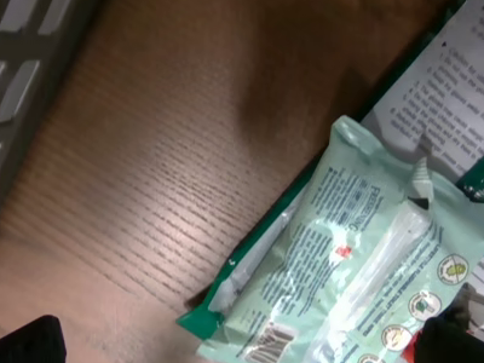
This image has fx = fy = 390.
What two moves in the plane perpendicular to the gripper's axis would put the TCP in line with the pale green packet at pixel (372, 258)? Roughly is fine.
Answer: Go 0.06 m right and 0.02 m down.
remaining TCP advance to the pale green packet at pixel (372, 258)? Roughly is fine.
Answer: 0.07 m from the fingertips.
